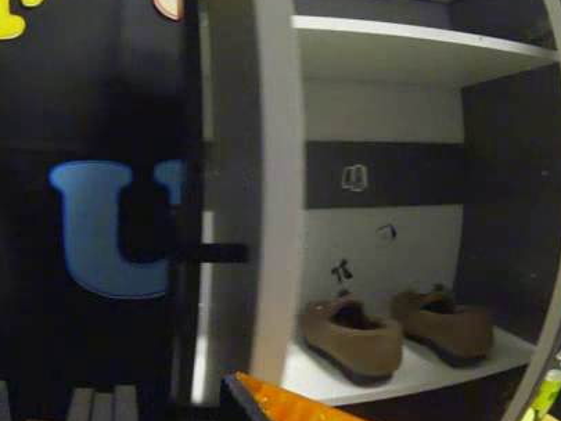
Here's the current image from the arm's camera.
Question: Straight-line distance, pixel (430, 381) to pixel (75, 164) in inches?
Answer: Approximately 30.8 in

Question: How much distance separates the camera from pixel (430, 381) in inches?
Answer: Approximately 20.5 in

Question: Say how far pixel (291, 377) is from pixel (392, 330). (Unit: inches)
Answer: Approximately 5.5 in

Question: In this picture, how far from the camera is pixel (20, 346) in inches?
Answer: Approximately 32.0 in

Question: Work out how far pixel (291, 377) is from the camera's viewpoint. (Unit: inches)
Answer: Approximately 21.0 in

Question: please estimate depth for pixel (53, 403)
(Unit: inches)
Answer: Approximately 33.7 in

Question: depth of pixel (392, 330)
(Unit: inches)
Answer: Approximately 20.8 in

